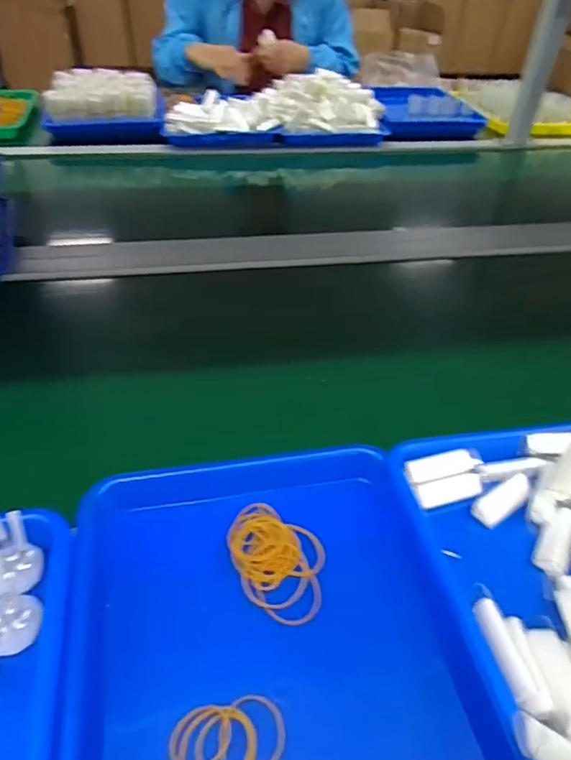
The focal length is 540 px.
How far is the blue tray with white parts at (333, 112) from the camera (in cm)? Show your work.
Opposite edges: (268, 110), (383, 108)
True size ~ 25.7 cm
Size in the image = sqrt((383 - 268)**2 + (110 - 108)**2) = 115 px
Depth = focal length * true size / size in the image = 540 * 25.7 / 115 = 120.7 cm
